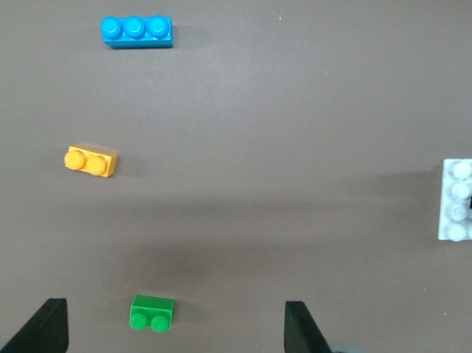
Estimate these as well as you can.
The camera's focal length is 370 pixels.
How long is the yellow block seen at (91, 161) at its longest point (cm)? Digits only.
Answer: 7.2
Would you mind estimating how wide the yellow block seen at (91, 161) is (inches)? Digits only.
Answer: 1.4
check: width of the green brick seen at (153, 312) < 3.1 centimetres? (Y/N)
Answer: N
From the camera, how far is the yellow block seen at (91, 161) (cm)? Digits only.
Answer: 51.5
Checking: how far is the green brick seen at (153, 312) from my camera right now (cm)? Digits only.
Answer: 54.7
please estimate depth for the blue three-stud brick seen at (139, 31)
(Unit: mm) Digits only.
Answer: 491
